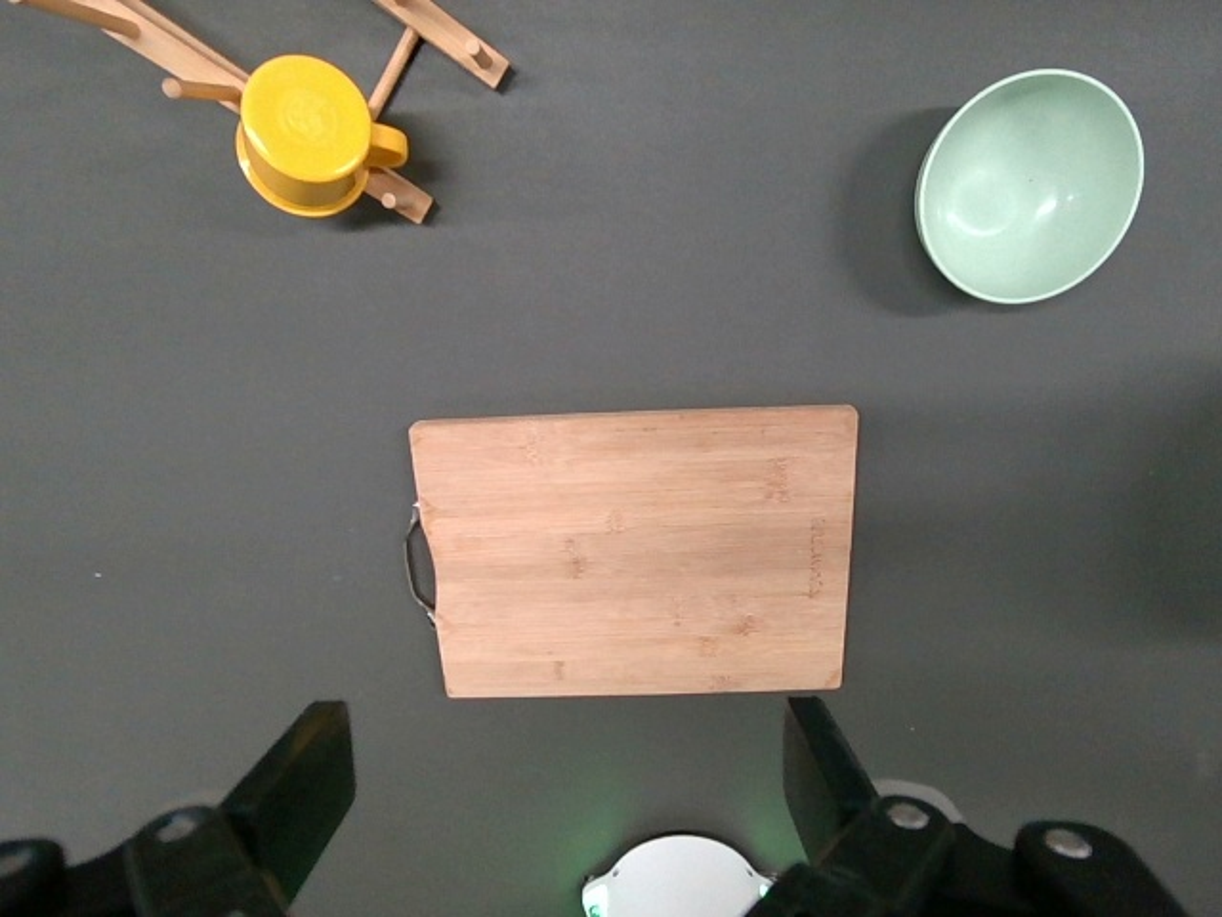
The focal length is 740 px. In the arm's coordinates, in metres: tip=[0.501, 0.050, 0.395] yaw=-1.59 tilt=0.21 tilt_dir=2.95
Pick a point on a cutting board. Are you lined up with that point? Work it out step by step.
Cutting board: at (646, 553)
Going straight down, the gripper lands at: (622, 392)
Gap right in the image: about 0.017 m
Gap up in the image: about -0.126 m
Image right, in the arm's axes = (cos(yaw), sin(yaw)) = (cos(-1.59), sin(-1.59)) = (-0.019, -1.000)
Image up, in the arm's axes = (-sin(yaw), cos(yaw)) = (1.000, -0.019)
Move = gap right * image right + gap up * image up = 0.017 * (-0.019, -1.000) + (-0.126) * (1.000, -0.019) = (-0.126, -0.015) m
Goal = tip + move = (0.501, 0.050) + (-0.126, -0.015) = (0.375, 0.035) m
Distance to move = sqrt((-0.126)^2 + (-0.015)^2) = 0.127 m
Lined up (within 0.02 m)? 0.127 >= 0.02, so no
